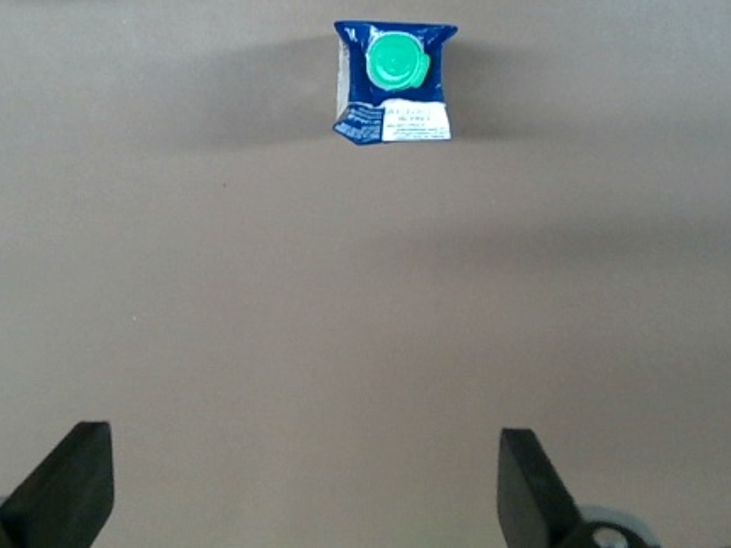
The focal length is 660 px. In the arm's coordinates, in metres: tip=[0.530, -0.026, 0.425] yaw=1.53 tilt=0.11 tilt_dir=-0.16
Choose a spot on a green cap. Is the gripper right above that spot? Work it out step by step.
Green cap: at (396, 61)
Spot straight below the gripper: (342, 193)
Error right in the picture ≈ 0.036 m
Error up in the picture ≈ 0.106 m
Picture right, in the arm's axes = (cos(yaw), sin(yaw)) = (cos(1.53), sin(1.53)) = (0.041, 0.999)
Picture up, in the arm's axes = (-sin(yaw), cos(yaw)) = (-0.999, 0.041)
Move = error right × picture right + error up × picture up = 0.036 × (0.041, 0.999) + 0.106 × (-0.999, 0.041) = (-0.104, 0.040) m
Goal = tip + move = (0.530, -0.026) + (-0.104, 0.040) = (0.426, 0.014) m
Distance to move = √((-0.104)² + 0.040²) = 0.111 m
Lined up (within 0.02 m)? 0.111 ≥ 0.02, so no
